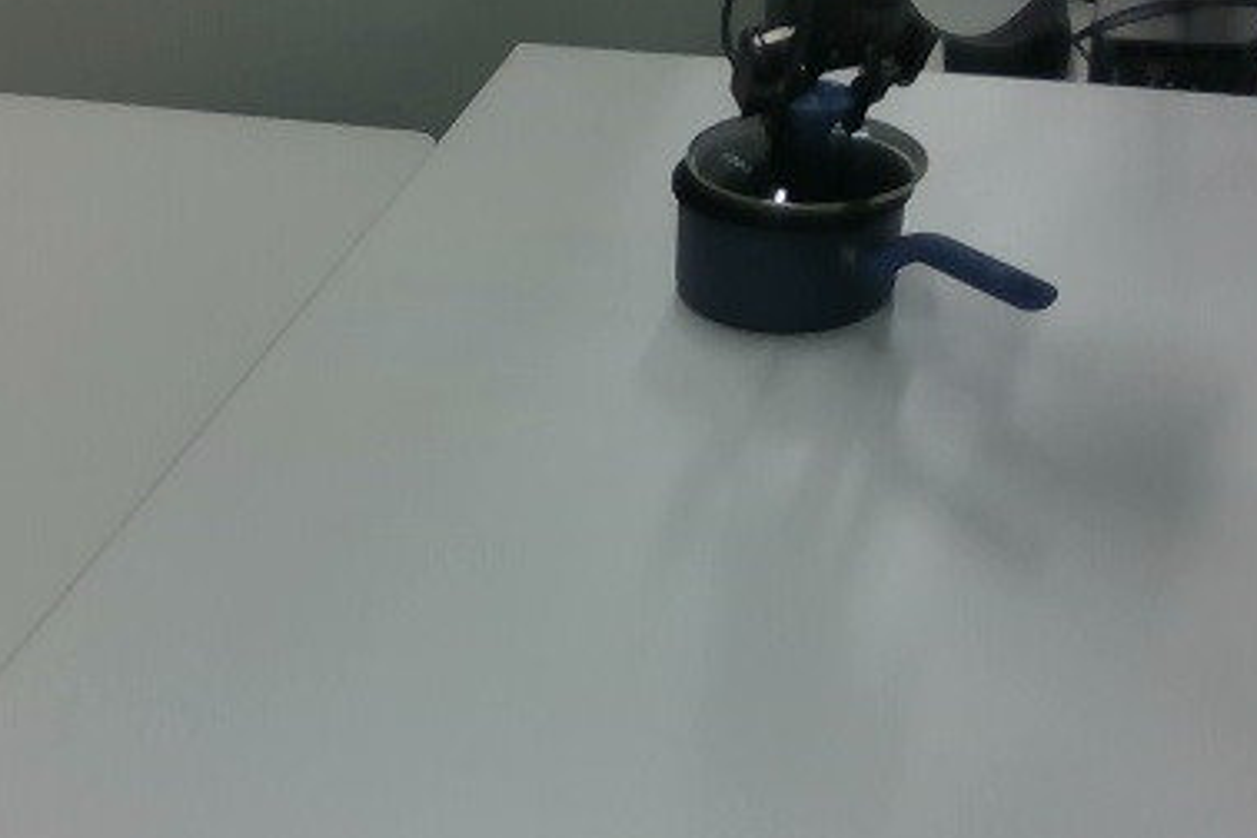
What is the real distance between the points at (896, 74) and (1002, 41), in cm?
25.7
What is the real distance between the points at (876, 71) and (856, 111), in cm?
5.5
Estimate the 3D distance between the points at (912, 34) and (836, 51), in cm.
6.6
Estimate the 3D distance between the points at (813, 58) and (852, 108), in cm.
9.1
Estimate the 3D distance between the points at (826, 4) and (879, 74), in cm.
10.1
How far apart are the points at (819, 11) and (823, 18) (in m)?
0.005
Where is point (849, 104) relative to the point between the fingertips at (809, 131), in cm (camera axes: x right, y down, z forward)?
2.8, -1.8, -0.4
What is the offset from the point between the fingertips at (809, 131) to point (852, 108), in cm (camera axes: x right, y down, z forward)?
2.9, -1.5, -0.8
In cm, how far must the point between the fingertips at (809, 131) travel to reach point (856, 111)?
3.5
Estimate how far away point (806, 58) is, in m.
1.37
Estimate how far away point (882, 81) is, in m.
1.41
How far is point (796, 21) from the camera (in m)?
1.35
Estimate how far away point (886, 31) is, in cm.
133.0
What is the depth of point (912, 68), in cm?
141.0
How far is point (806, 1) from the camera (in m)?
1.33
